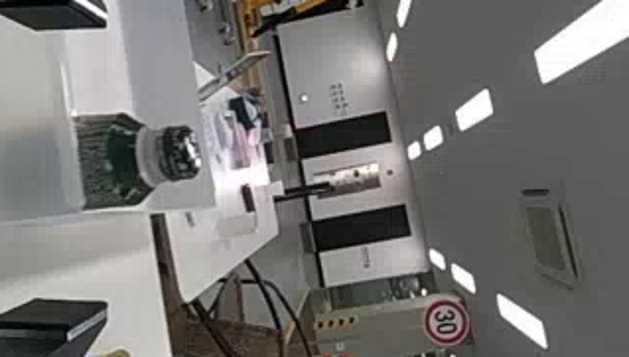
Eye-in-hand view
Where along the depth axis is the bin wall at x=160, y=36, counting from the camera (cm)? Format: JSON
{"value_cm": 52.9}
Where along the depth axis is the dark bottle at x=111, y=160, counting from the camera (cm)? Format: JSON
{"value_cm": 27.1}
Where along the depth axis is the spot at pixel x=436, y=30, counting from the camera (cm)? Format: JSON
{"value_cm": 601.9}
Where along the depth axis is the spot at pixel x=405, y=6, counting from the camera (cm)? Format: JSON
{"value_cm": 747.2}
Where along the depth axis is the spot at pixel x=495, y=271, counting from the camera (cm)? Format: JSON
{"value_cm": 547.1}
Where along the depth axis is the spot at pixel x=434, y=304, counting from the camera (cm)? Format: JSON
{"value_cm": 437.7}
